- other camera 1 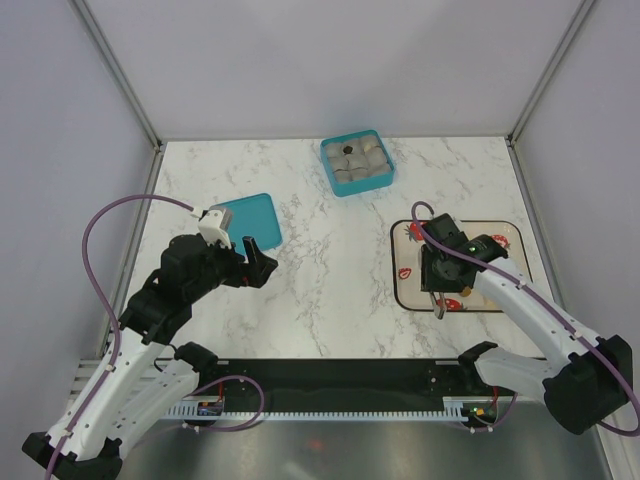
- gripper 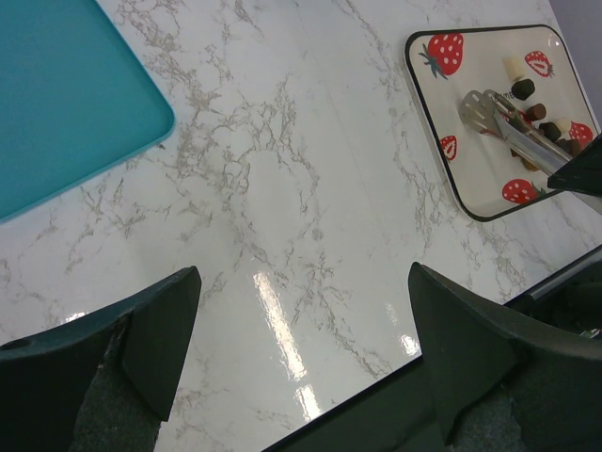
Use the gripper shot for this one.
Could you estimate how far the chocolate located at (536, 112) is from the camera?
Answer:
approximately 547 mm
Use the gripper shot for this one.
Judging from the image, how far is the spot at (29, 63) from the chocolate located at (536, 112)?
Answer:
approximately 630 mm
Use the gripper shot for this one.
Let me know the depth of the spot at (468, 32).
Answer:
approximately 532 mm
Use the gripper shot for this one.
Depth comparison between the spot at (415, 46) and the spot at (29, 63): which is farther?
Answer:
the spot at (415, 46)
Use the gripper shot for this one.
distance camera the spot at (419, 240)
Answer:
approximately 443 mm
